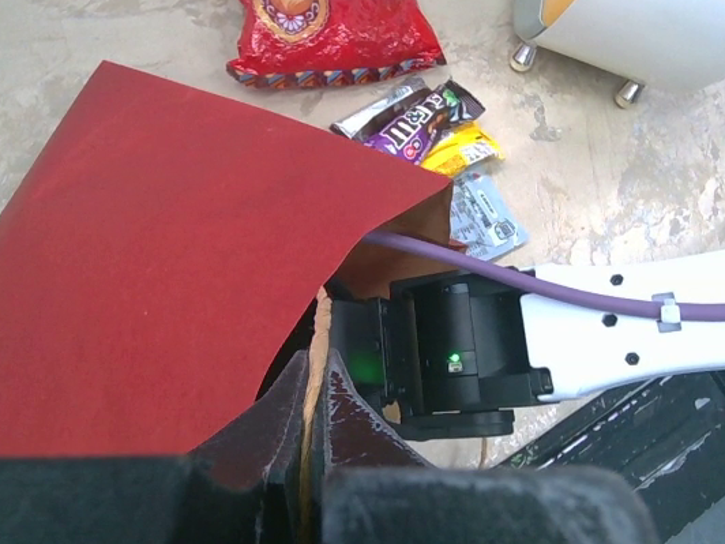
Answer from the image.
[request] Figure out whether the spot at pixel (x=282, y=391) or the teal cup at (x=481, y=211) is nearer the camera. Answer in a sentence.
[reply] I don't see any teal cup in this image.
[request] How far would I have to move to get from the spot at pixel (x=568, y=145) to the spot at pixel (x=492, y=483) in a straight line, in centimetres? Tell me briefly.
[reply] About 58.1 centimeters.
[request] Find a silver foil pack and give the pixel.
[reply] (x=488, y=212)
